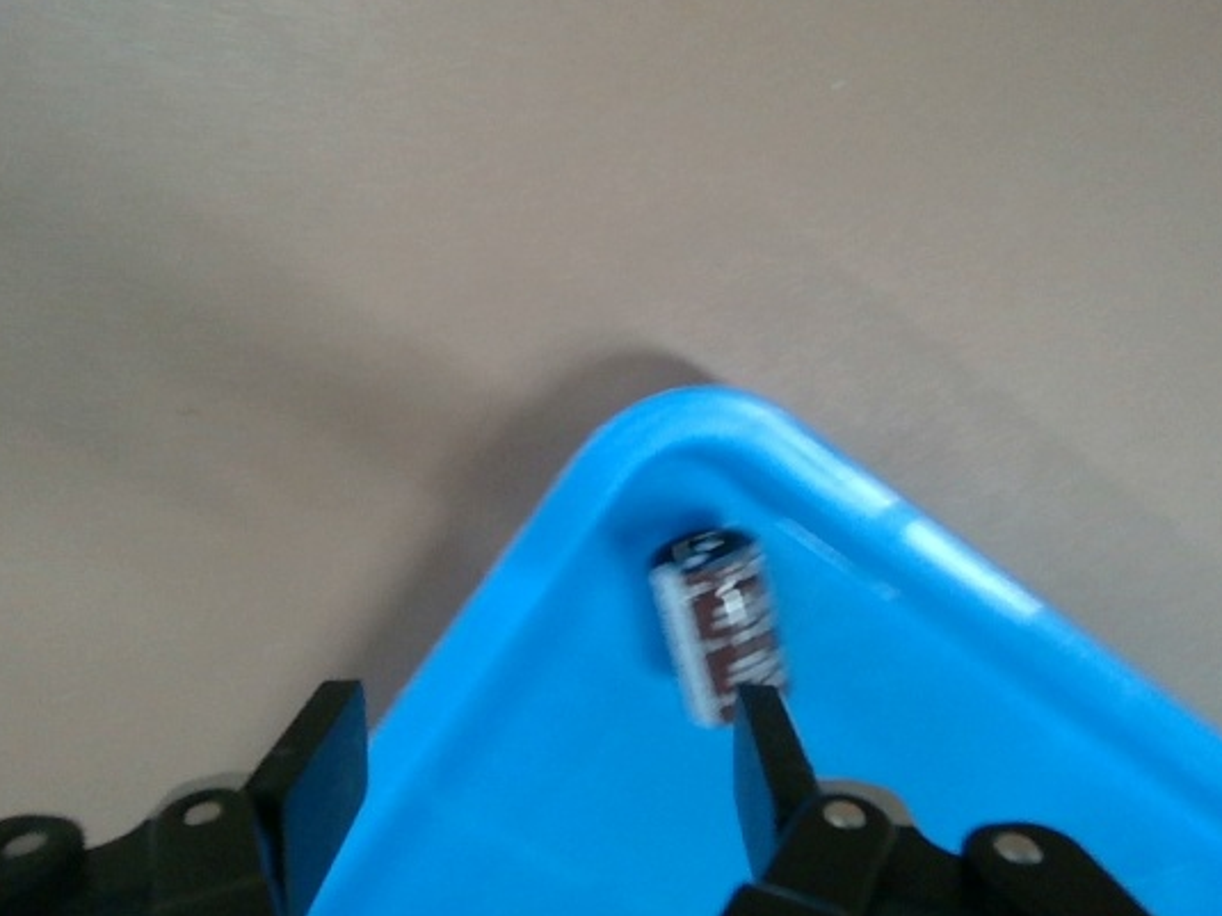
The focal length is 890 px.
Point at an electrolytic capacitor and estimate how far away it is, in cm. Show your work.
Position in the image: (716, 601)
Edge pixels: (667, 640), (773, 611)
Size in pixels = √((773 - 667)² + (640 - 611)²) = 110 px
Physical size ≈ 2.9 cm
Distance from the camera = focal length · physical size / size in pixels = 890 · 2.9 / 110 = 23.5 cm
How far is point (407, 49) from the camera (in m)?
0.221
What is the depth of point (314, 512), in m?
0.241
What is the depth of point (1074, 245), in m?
0.247
